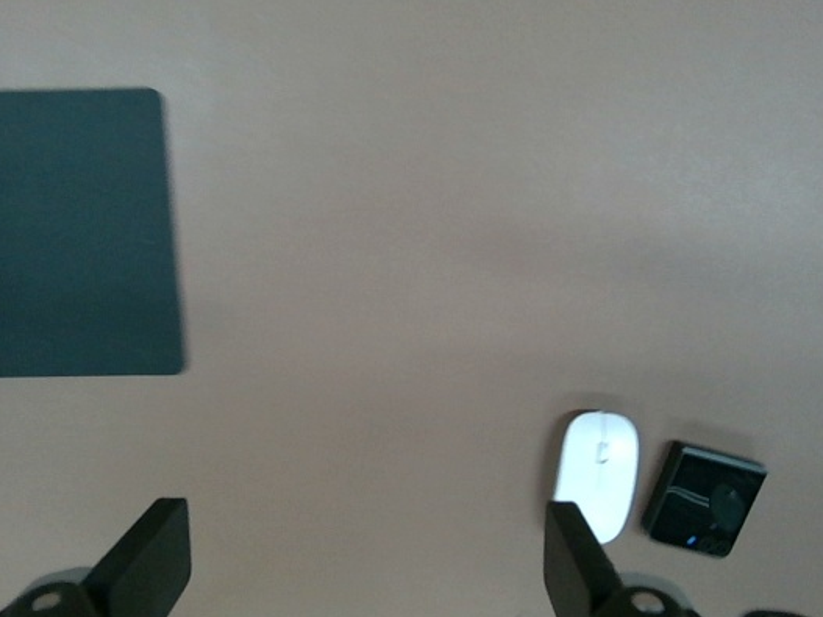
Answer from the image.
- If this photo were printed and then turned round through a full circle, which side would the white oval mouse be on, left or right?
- Right
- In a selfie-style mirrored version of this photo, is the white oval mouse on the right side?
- No
